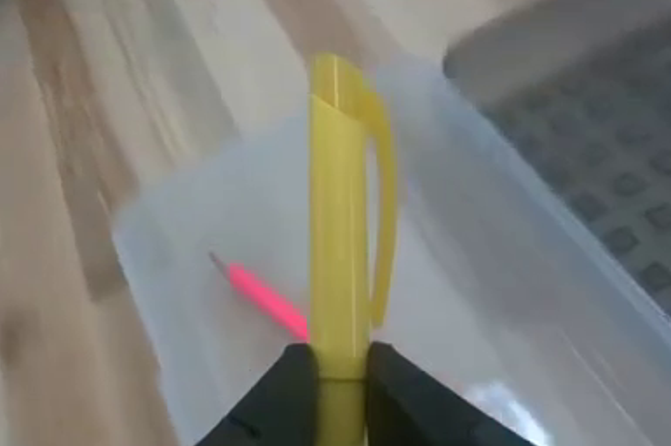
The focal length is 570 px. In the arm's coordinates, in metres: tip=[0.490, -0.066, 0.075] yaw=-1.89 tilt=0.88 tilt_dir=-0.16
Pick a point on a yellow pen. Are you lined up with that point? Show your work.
Yellow pen: pixel (335, 215)
Spot straight below the gripper: (333, 366)
Gap right in the image: about 0.003 m
Gap up in the image: about 0.023 m
Image right, in the arm's axes = (cos(yaw), sin(yaw)) = (cos(-1.89), sin(-1.89)) = (-0.314, -0.949)
Image up, in the arm's axes = (-sin(yaw), cos(yaw)) = (0.949, -0.314)
Move = gap right * image right + gap up * image up = 0.003 * (-0.314, -0.949) + 0.023 * (0.949, -0.314) = (0.021, -0.010) m
Goal = tip + move = (0.490, -0.066) + (0.021, -0.010) = (0.511, -0.076) m
Distance to move = sqrt(0.021^2 + (-0.010)^2) = 0.023 m
Lined up (within 0.02 m)? 0.023 >= 0.02, so no
